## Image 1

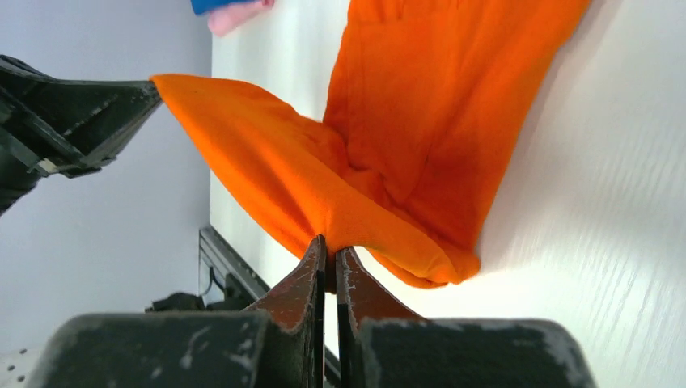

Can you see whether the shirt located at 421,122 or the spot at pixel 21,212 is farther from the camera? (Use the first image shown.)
the spot at pixel 21,212
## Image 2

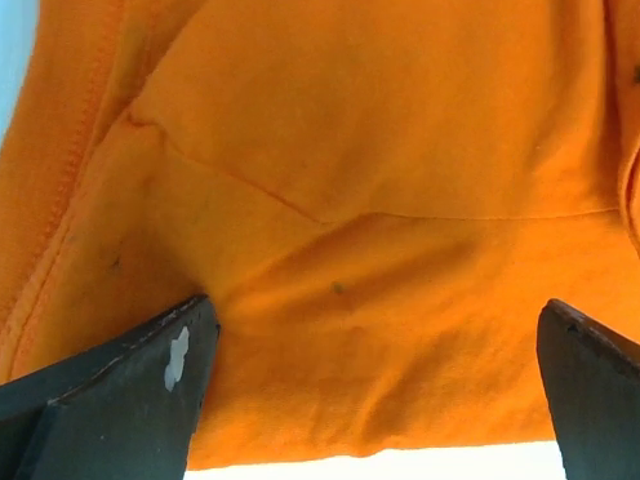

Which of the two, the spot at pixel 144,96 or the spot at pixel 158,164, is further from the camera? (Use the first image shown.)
the spot at pixel 158,164
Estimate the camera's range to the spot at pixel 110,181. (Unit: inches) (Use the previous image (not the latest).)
28 inches
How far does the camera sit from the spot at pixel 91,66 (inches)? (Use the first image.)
25 inches
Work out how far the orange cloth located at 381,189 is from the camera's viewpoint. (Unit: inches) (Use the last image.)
6 inches
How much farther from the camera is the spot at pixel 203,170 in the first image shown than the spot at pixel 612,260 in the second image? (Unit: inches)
25 inches
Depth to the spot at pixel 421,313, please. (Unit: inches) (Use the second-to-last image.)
12 inches
